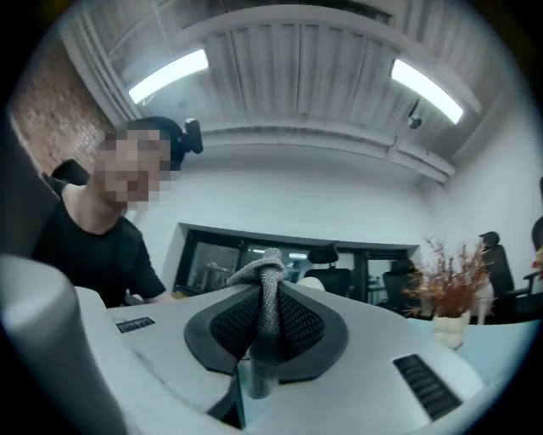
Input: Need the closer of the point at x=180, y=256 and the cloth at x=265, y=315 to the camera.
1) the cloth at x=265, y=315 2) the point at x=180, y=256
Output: 1
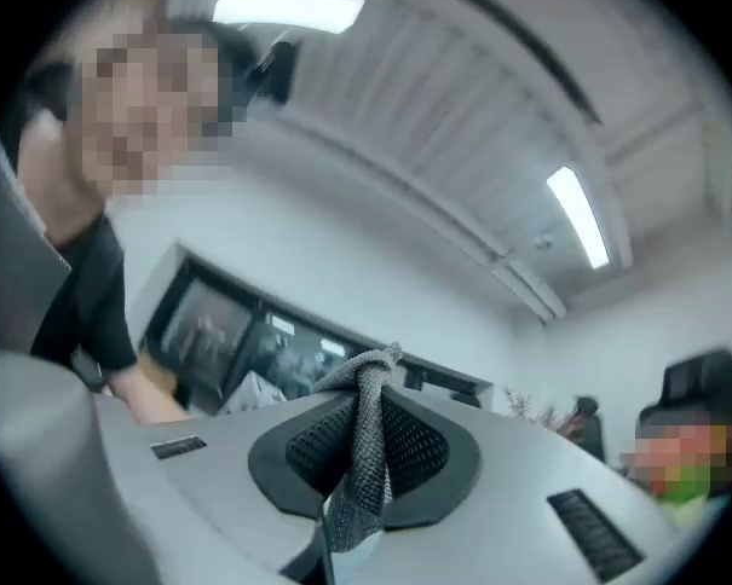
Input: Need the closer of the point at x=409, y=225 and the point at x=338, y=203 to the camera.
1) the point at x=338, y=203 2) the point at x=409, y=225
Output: 1
